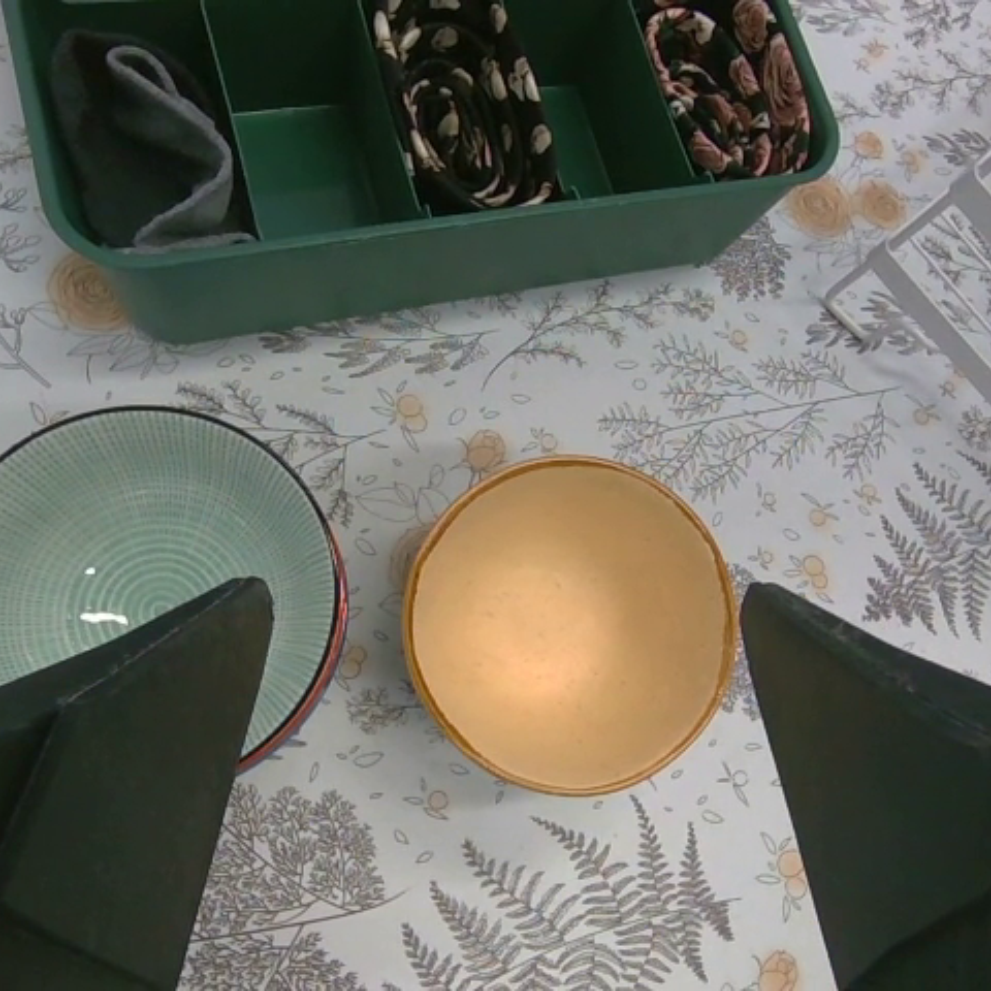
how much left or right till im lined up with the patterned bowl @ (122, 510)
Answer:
12.6 cm left.
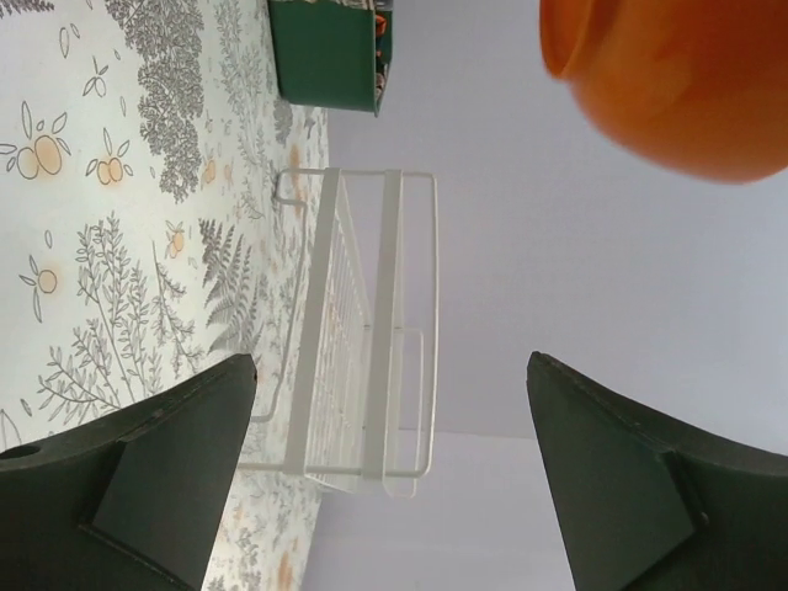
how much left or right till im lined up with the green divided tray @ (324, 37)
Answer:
5.6 cm left.
